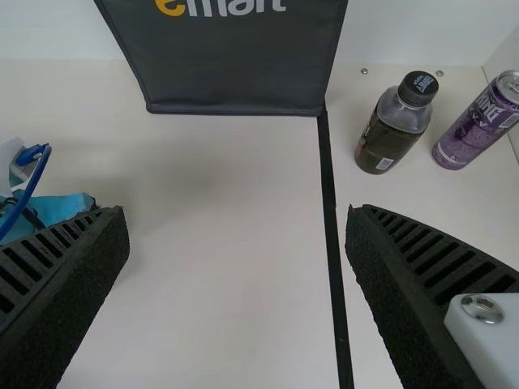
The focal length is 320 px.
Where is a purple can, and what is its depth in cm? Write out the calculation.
Location: (479, 121)
Opposite edges: (467, 108), (500, 137)
Size in pixels = √((500 - 467)² + (137 - 108)²) = 44 px
True size ≈ 5.6 cm
Depth = focal length × true size / size in pixels = 320 × 5.6 / 44 = 40.7 cm
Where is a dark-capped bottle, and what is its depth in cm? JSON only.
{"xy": [392, 126], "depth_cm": 39.1}
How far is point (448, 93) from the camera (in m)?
0.577
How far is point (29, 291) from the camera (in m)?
0.070
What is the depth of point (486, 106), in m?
0.391
